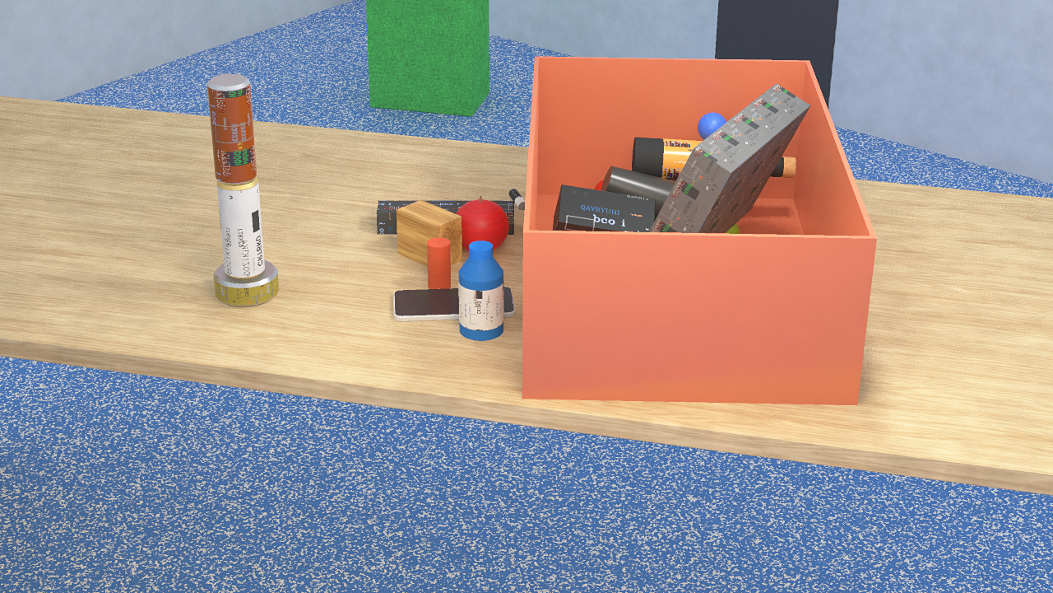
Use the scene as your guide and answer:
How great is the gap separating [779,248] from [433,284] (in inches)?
21.18

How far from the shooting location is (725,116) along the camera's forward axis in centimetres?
242.1

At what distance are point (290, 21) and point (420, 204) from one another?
11.538 feet

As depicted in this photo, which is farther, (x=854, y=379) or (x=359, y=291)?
(x=359, y=291)

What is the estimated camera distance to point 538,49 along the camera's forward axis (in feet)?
17.725

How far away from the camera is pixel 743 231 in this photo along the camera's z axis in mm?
2377

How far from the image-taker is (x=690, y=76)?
2394 millimetres

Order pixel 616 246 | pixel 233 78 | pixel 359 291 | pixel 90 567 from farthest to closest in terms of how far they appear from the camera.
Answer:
pixel 90 567 > pixel 359 291 > pixel 233 78 > pixel 616 246

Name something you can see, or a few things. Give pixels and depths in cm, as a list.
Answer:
- battery (517, 198): 244.7 cm
- ball (710, 124): 233.9 cm

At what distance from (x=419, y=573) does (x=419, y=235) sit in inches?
33.97

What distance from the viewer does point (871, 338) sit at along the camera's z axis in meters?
2.100

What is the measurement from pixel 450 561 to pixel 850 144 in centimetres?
224.3

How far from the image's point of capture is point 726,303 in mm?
1896

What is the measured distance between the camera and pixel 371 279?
223.9 centimetres

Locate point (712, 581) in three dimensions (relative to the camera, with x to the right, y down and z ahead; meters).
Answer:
(0.327, 0.501, 2.892)

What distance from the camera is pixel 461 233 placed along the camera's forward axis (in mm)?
2271

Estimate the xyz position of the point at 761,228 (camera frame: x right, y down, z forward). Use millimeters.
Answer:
(342, -99, 2385)
